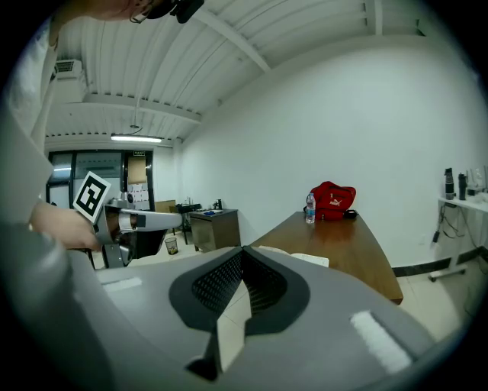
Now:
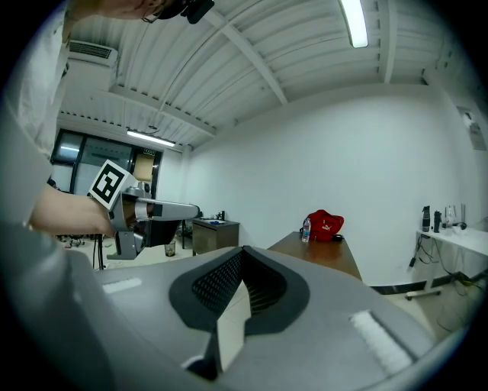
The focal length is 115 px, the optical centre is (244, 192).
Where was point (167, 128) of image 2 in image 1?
[151, 125]
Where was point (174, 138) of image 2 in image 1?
[162, 134]
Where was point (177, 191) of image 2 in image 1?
[173, 187]
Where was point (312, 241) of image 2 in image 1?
[319, 221]
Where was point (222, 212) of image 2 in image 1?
[218, 201]
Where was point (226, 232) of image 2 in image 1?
[224, 221]
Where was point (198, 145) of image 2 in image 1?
[187, 136]
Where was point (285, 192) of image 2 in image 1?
[281, 167]
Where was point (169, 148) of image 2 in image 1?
[158, 145]
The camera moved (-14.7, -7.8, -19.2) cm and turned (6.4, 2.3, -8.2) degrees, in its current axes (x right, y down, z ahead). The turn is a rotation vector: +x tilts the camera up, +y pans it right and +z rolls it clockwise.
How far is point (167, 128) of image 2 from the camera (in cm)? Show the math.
Match in image 1: (151, 125)
Lens distortion: too large to triangulate
Depth by eye ≈ 246.2 cm
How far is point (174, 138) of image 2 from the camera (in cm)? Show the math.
Match in image 1: (162, 134)
Lens distortion: too large to triangulate
Depth by eye ≈ 295.8 cm
